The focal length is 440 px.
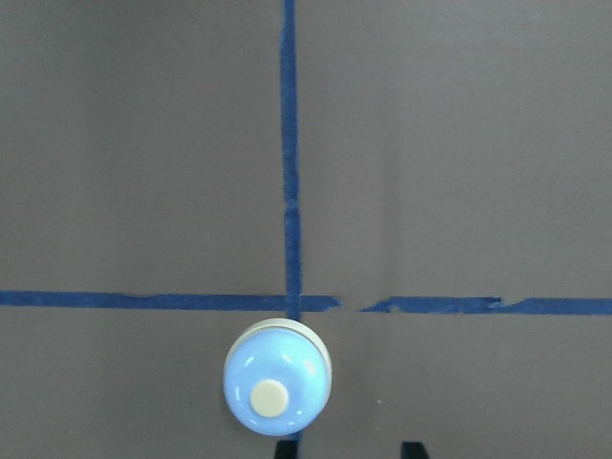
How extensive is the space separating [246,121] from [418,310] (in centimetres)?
15.7

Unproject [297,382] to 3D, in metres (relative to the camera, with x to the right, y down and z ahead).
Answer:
(-0.005, 0.083, 0.240)

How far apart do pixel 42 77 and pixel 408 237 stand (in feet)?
0.83

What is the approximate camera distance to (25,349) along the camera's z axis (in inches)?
11.43

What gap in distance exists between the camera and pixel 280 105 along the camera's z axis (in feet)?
0.89

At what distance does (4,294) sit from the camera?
290mm

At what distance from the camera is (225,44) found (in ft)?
0.90

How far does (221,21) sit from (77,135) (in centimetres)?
11.6

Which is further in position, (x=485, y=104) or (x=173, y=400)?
(x=173, y=400)

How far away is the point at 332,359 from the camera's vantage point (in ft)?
0.90

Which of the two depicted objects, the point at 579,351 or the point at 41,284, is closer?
the point at 579,351

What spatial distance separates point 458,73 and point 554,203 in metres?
0.10

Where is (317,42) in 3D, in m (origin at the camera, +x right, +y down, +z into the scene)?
(0.007, -0.113, 0.270)

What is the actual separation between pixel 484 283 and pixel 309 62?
171mm

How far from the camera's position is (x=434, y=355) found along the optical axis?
271 mm

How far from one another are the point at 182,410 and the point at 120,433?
4.5cm

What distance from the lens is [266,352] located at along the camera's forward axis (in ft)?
0.80

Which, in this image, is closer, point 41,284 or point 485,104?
point 485,104

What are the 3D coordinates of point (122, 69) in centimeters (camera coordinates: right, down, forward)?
(-11.6, -10.0, 27.8)

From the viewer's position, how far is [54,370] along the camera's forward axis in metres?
0.29

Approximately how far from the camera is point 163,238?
281 millimetres
